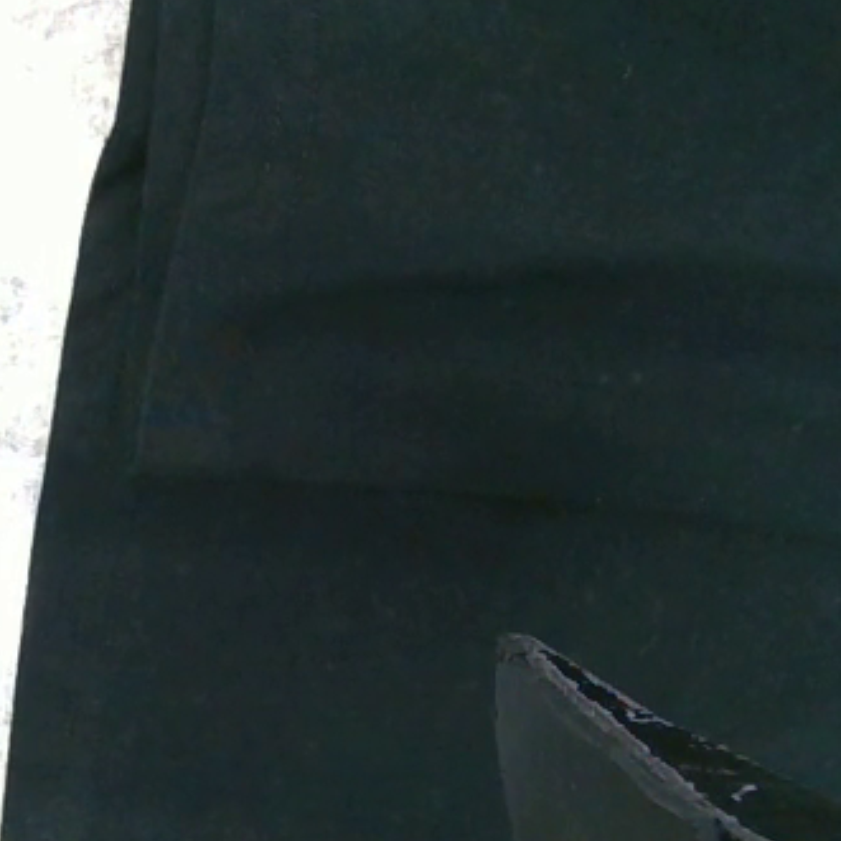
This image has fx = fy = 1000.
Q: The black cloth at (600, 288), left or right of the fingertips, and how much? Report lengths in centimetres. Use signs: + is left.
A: -7.5
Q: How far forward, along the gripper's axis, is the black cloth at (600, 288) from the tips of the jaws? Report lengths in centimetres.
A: 10.0
